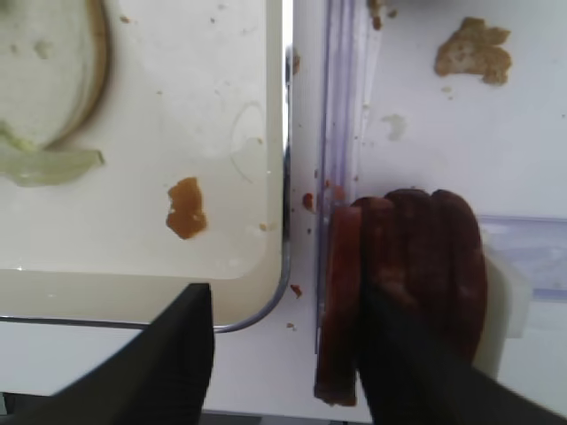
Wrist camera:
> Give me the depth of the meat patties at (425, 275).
0.122m
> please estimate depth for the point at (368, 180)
0.171m
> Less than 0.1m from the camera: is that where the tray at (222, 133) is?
no
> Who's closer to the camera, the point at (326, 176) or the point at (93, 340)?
the point at (326, 176)
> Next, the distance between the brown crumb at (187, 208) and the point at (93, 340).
0.083m
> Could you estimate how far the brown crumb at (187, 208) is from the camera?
0.178m
